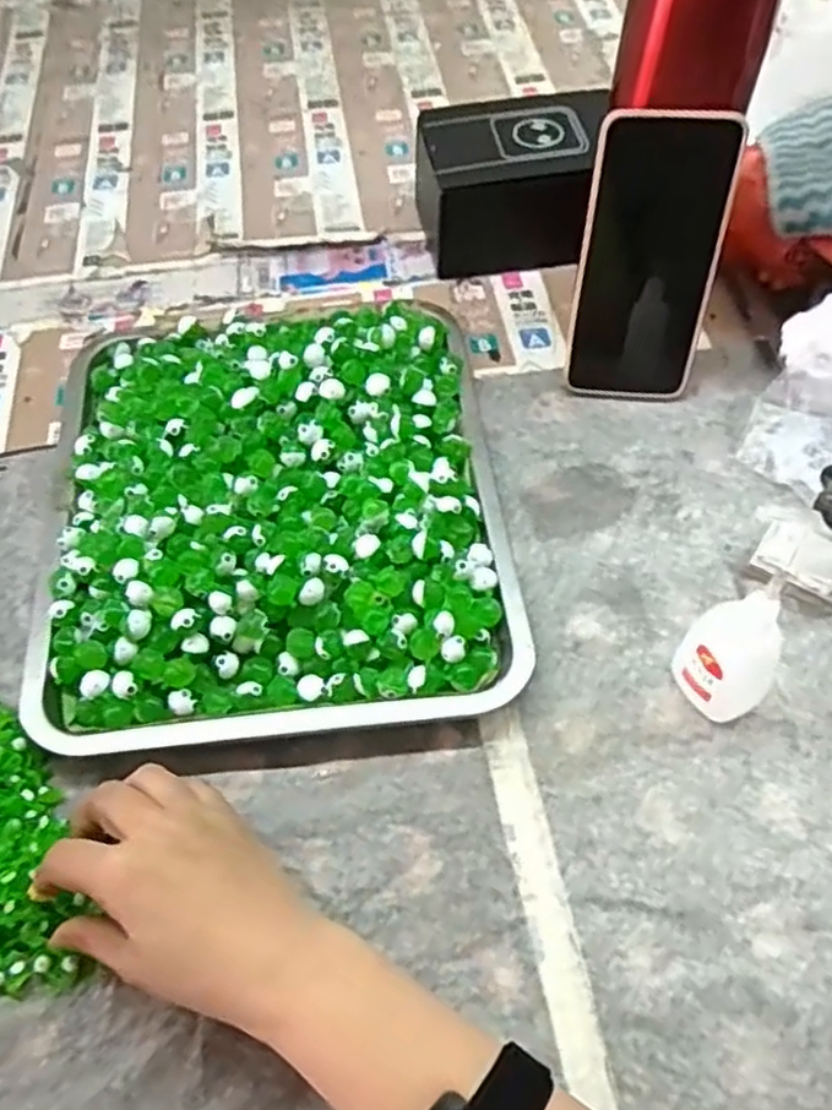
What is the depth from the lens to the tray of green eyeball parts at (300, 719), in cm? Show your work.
Edges: (28, 638), (534, 638)
Actual span across the view ~ 29.9 cm
Span in the image = 534 - 28 = 506 px
Focal length ~ 840 px
Depth = focal length * actual span / span in the image = 840 * 29.9 / 506 = 49.6 cm
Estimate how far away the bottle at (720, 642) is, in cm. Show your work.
Edges: (777, 578), (710, 721)
Actual span across the view ~ 7.5 cm
Span in the image = sqrt((777 - 710)**2 + (721 - 578)**2) = 158 px
Depth = focal length * actual span / span in the image = 840 * 7.5 / 158 = 39.9 cm
